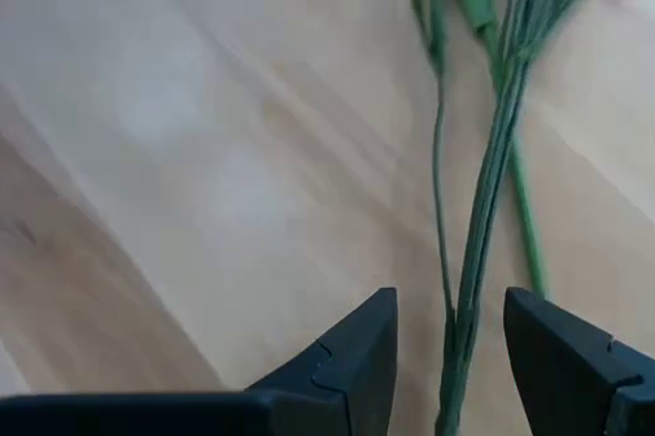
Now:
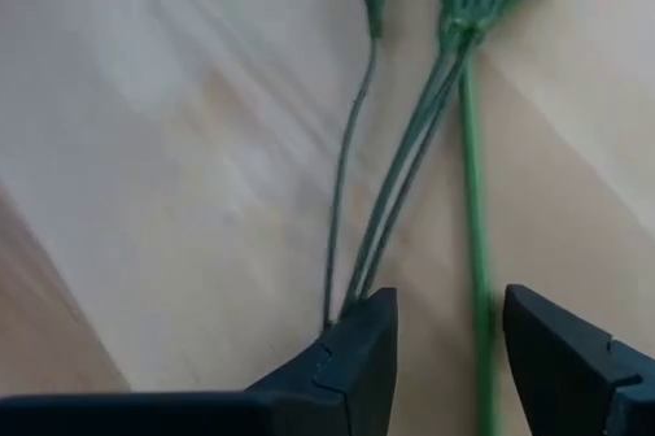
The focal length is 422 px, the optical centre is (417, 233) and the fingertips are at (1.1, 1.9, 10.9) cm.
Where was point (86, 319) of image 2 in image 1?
[172, 314]
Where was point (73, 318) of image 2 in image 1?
[156, 312]
